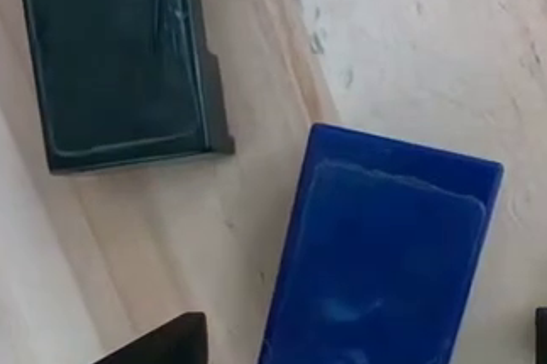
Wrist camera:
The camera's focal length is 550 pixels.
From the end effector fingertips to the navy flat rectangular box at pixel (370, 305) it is 14 millimetres.
